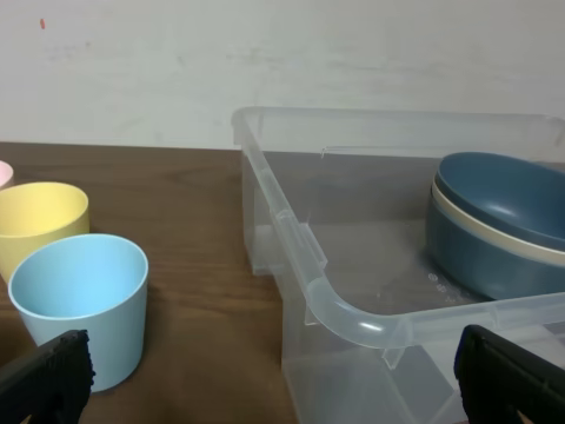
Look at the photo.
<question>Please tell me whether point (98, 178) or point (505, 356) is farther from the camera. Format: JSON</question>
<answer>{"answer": "point (98, 178)"}</answer>
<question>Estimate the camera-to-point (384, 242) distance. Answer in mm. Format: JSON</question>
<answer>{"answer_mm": 436}</answer>
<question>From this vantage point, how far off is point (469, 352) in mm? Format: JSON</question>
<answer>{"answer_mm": 95}</answer>
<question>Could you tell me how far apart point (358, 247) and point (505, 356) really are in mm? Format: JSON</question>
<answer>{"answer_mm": 339}</answer>
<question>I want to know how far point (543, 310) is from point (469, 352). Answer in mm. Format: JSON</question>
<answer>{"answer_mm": 117}</answer>
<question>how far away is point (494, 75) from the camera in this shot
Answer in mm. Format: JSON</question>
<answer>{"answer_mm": 600}</answer>
